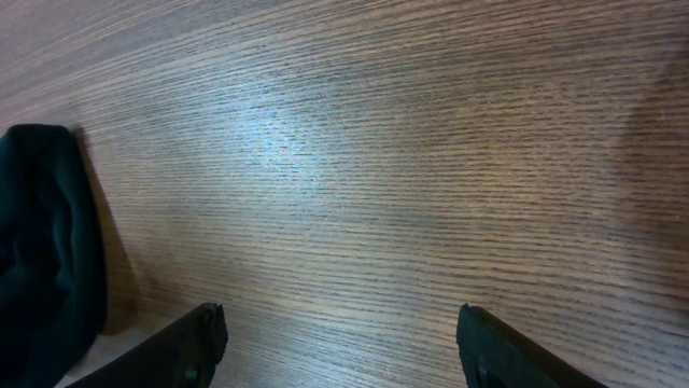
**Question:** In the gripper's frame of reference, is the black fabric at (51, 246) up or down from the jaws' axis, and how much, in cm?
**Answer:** The gripper should go 7.6 cm down.

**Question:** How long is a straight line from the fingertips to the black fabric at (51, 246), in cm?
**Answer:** It's 28.0 cm.

